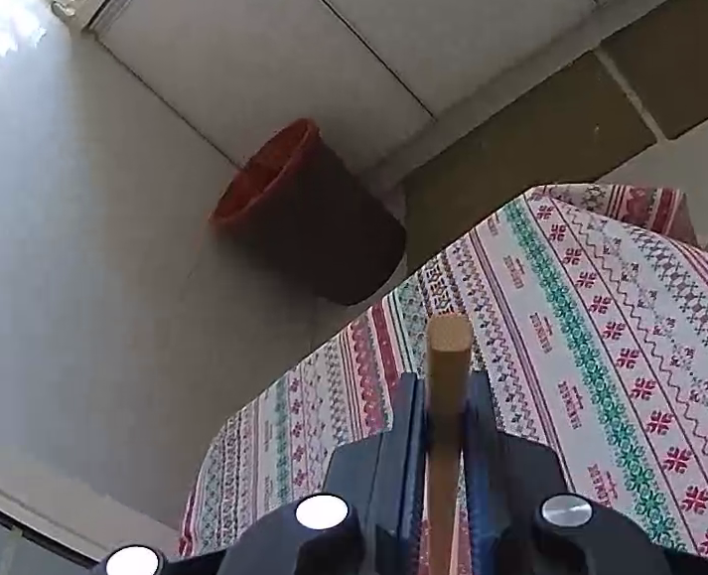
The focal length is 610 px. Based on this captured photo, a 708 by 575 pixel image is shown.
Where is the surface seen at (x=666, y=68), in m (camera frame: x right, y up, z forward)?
(0.539, 0.383, 0.921)

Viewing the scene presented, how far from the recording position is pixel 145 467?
820mm

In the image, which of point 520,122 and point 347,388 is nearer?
point 347,388

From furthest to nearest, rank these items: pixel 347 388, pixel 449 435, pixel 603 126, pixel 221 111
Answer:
pixel 221 111 → pixel 603 126 → pixel 347 388 → pixel 449 435

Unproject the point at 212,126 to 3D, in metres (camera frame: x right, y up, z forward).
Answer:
(-0.314, 0.344, 1.285)

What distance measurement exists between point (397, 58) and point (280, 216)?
398 millimetres

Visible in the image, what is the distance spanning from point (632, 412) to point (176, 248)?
0.90 m

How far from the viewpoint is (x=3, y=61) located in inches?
36.31

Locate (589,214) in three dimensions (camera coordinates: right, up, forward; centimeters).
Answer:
(19.4, 6.0, 48.0)

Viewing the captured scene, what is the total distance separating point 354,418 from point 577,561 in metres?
0.49

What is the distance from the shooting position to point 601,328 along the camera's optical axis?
0.41m

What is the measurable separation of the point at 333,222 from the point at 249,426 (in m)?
0.52

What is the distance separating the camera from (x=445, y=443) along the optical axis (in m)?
0.12

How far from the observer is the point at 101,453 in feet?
2.54

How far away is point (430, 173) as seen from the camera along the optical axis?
130.7 cm

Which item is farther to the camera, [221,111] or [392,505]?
[221,111]

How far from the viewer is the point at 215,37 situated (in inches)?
44.85

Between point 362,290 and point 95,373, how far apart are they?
1.836 feet

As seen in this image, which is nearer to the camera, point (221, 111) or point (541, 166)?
point (541, 166)

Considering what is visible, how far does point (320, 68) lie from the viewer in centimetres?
117.5

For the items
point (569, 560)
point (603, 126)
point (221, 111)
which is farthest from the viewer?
point (221, 111)

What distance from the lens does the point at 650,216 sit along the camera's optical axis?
20.37 inches

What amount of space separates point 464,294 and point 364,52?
0.77 meters
